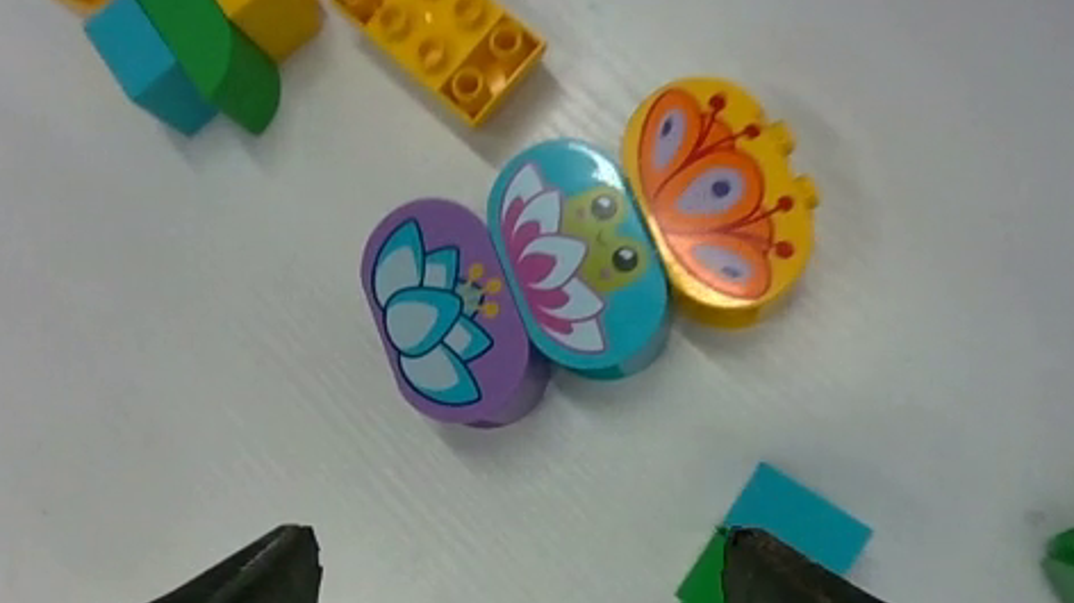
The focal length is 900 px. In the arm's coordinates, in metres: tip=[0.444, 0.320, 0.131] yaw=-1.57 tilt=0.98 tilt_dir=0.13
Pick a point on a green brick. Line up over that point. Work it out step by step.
Green brick: at (221, 60)
Going straight down, the gripper lands at: (594, 534)
Gap right in the image ≈ -0.103 m
Gap up in the image ≈ 0.137 m
Image right, in the arm's axes = (cos(yaw), sin(yaw)) = (cos(-1.57), sin(-1.57)) = (0.001, -1.000)
Image up, in the arm's axes = (-sin(yaw), cos(yaw)) = (1.000, 0.001)
Move = gap right * image right + gap up * image up = -0.103 * (0.001, -1.000) + 0.137 * (1.000, 0.001) = (0.137, 0.103) m
Target = tip + move = (0.444, 0.320) + (0.137, 0.103) = (0.581, 0.423) m
Distance to move = sqrt(0.137^2 + 0.103^2) = 0.171 m
Lined up before moving (within 0.02 m)? 0.171 >= 0.02, so no
